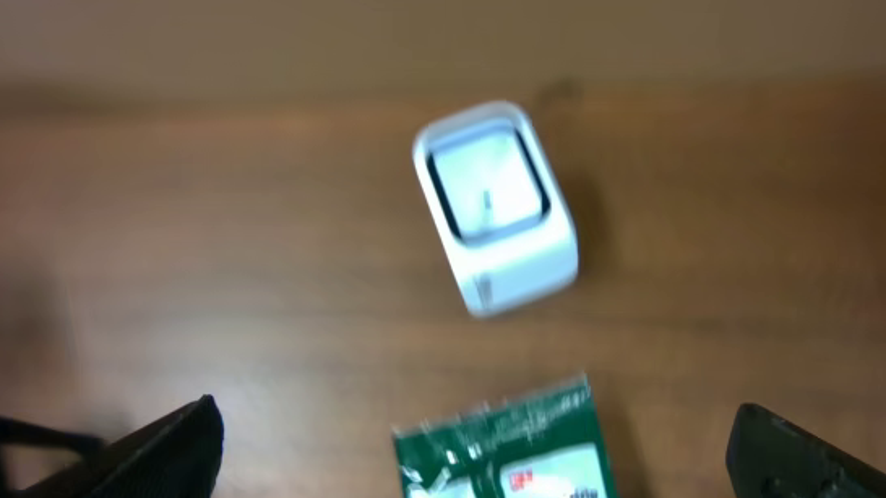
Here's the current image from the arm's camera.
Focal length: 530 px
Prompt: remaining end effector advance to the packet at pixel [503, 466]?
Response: 16.3 cm

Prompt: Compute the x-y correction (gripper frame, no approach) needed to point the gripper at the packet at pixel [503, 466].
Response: 1.6 cm right, 19.2 cm down

